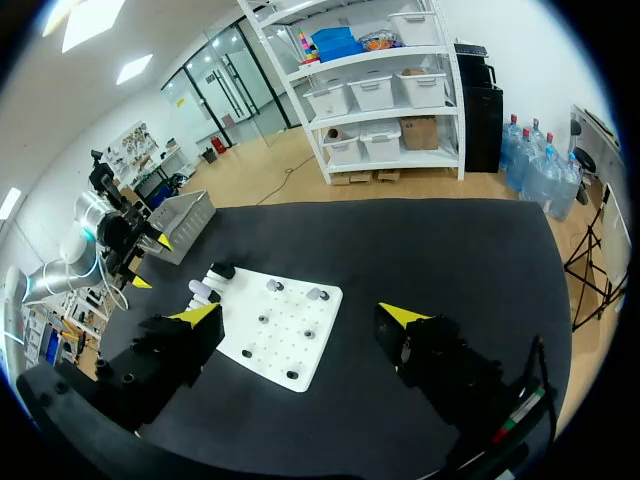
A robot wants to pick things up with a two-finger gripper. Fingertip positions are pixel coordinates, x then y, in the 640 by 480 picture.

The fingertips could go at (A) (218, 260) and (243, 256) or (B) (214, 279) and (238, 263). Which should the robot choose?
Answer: B

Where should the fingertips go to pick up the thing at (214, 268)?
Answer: [[218, 287], [232, 259]]

